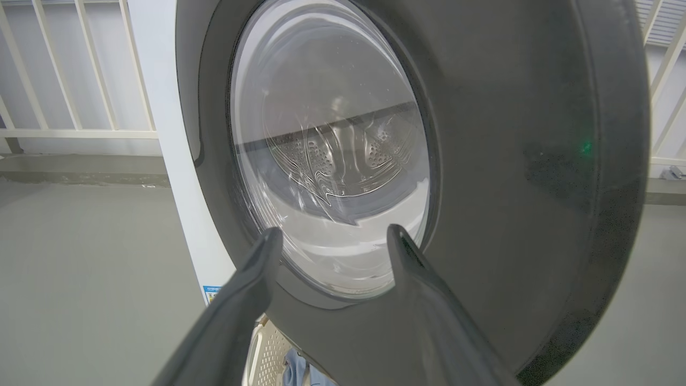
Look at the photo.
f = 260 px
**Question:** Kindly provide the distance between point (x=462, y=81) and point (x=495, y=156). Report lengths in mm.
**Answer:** 36 mm

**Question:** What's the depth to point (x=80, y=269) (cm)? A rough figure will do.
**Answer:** 73 cm

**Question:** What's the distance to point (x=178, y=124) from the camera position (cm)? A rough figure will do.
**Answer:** 39 cm

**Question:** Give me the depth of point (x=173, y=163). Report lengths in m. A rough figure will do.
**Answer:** 0.42 m

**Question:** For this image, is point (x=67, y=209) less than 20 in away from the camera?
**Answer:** No

